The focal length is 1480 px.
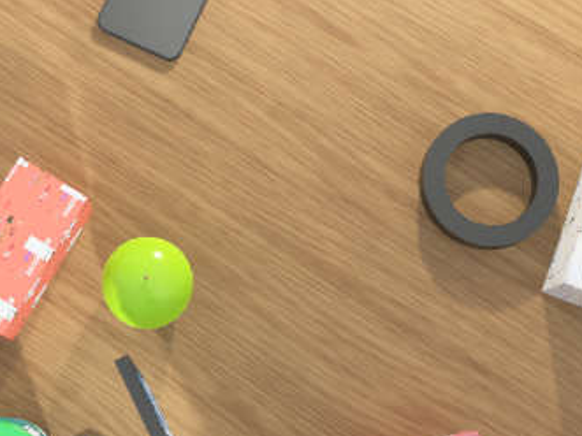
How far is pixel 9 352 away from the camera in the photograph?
1.192 meters

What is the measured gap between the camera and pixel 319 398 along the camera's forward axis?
1204 millimetres

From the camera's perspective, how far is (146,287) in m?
1.141

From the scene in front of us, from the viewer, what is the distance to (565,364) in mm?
1222

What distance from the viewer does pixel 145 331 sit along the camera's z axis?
1.202 m

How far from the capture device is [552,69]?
125.7 cm

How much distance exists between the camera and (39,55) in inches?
48.38

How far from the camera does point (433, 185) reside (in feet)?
3.974
